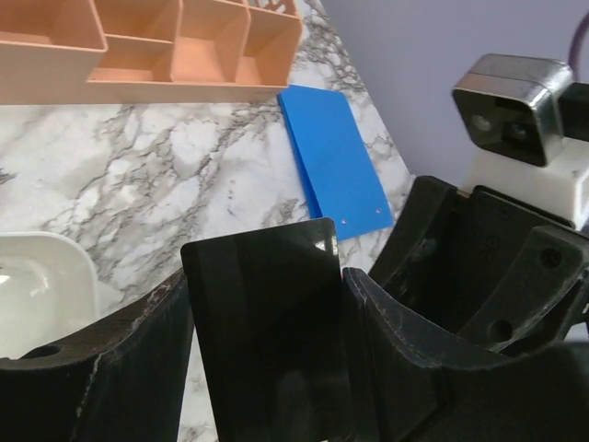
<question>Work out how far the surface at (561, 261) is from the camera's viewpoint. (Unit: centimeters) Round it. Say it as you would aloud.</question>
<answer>Fifteen centimetres.</answer>
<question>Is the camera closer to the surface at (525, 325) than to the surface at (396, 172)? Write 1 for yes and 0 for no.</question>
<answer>1</answer>
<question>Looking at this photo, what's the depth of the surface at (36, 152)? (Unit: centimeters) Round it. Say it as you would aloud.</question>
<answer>Thirty-two centimetres.</answer>
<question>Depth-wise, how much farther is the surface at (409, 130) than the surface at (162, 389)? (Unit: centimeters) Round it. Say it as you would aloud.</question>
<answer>Sixty-four centimetres.</answer>
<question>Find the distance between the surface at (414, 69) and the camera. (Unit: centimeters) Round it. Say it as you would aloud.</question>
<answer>Sixty-eight centimetres.</answer>
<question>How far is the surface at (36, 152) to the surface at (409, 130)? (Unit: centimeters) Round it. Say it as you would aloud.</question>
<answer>Sixty centimetres.</answer>
